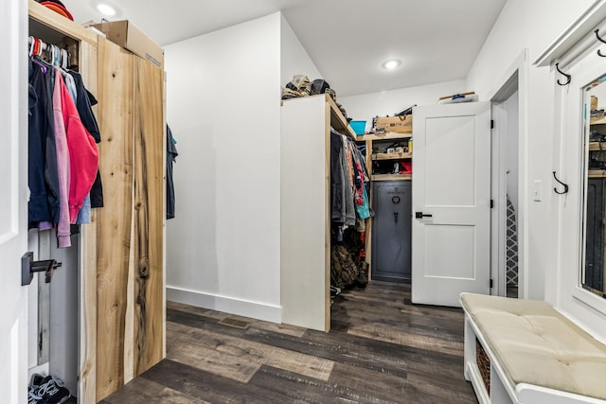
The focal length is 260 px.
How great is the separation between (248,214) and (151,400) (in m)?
1.36

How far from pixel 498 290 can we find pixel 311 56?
3024mm

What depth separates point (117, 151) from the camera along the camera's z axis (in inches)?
54.0

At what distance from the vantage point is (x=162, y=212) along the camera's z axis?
5.40 ft

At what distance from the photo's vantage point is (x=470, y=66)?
9.93 ft

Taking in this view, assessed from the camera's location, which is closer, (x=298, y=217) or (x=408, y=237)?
(x=298, y=217)

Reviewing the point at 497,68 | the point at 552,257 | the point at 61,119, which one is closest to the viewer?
the point at 61,119

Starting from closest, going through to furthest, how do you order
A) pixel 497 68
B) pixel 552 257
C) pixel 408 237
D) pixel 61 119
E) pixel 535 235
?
pixel 61 119 → pixel 552 257 → pixel 535 235 → pixel 497 68 → pixel 408 237

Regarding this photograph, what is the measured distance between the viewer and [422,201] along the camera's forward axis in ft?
8.55

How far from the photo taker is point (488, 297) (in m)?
1.42

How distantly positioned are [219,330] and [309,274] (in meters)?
0.83

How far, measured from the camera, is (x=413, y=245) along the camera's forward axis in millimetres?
2637

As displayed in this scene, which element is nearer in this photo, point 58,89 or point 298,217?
point 58,89

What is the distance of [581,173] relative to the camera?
1155 millimetres

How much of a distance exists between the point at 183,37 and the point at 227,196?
165cm

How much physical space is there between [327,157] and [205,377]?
1.63 metres

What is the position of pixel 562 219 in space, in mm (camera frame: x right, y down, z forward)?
(1250, 82, 1241)

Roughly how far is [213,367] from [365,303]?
153 cm

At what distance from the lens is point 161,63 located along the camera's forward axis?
5.69ft

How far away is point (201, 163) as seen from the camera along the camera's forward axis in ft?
8.10

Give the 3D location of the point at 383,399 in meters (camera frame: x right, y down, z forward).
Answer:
(0.42, 1.02, 1.32)

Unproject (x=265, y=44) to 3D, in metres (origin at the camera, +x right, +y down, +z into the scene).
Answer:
(-0.32, -1.34, 2.19)

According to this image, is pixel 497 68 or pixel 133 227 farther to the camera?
pixel 497 68
